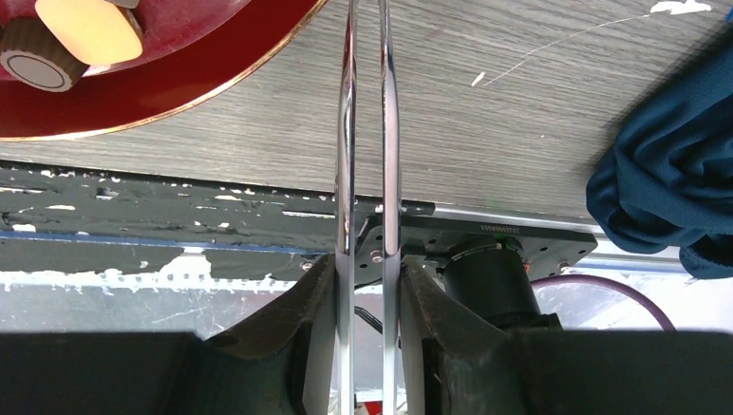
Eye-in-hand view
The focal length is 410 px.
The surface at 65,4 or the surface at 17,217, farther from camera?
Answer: the surface at 17,217
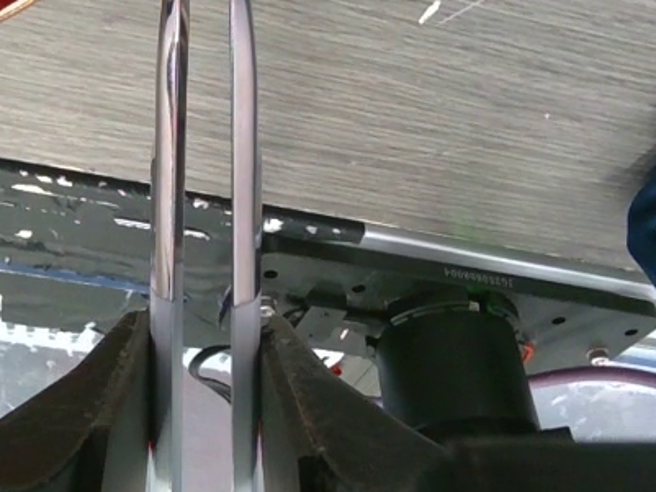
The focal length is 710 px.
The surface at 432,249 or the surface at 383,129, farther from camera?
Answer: the surface at 432,249
